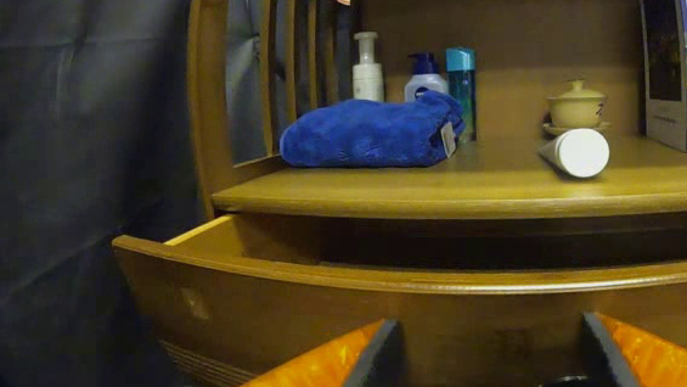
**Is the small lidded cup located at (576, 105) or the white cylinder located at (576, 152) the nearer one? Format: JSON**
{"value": "white cylinder"}

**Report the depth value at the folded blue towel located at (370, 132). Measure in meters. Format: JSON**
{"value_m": 0.389}

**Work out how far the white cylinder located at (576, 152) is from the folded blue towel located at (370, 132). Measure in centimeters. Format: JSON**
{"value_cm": 20.2}

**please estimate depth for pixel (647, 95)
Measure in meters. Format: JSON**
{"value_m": 0.411}

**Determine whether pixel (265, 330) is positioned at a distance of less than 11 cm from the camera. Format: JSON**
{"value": false}

